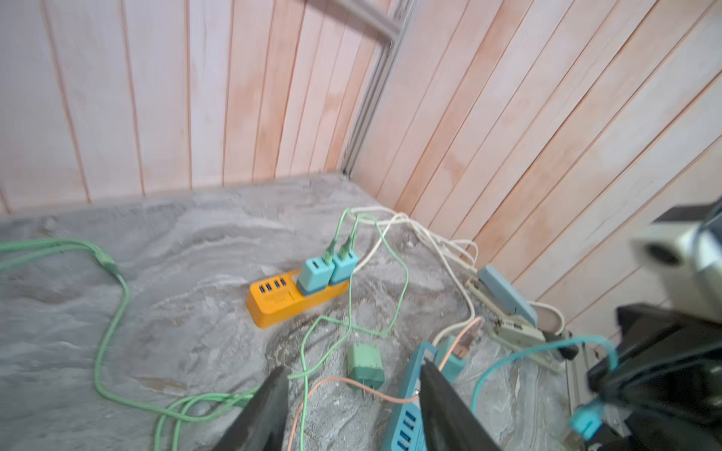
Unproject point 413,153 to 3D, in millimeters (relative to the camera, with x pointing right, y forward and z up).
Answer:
(164, 714, 202)

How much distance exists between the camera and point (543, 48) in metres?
0.509

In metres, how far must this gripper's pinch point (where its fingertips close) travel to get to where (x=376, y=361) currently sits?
0.251

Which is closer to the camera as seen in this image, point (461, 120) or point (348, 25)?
point (348, 25)

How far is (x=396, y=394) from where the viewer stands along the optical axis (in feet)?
1.075

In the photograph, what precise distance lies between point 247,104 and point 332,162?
0.333 metres

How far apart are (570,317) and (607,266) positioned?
13.9cm

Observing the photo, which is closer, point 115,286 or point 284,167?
point 115,286

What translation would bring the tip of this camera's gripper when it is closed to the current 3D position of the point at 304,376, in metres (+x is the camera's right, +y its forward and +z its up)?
(-0.059, 0.203, -0.110)

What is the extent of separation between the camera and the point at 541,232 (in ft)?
1.932

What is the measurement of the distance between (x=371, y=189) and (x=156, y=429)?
703 millimetres

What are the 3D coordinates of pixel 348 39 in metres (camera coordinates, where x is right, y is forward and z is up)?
(-0.014, 0.575, 0.406)

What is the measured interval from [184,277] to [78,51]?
27.8 cm

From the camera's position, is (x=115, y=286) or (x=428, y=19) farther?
(x=428, y=19)

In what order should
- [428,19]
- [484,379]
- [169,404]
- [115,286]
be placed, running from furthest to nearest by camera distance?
1. [428,19]
2. [484,379]
3. [115,286]
4. [169,404]

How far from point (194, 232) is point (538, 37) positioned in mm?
731

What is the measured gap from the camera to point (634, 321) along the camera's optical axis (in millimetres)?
223

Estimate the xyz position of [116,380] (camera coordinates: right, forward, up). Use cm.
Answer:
(-22.3, 23.5, -13.1)

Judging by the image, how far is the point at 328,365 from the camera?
32.1 cm

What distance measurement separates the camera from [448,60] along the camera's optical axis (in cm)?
60.7

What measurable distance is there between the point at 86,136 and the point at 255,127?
257mm

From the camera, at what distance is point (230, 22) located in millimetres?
394

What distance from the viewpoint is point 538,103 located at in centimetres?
53.5

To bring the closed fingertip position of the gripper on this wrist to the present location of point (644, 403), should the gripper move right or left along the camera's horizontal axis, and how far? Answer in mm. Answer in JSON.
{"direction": "right", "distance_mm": 201}

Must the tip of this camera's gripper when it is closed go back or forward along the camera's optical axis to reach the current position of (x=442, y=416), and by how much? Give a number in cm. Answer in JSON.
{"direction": "back", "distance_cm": 2.6}

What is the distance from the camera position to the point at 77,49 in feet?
0.973

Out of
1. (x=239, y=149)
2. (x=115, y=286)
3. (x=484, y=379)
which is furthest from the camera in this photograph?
(x=239, y=149)
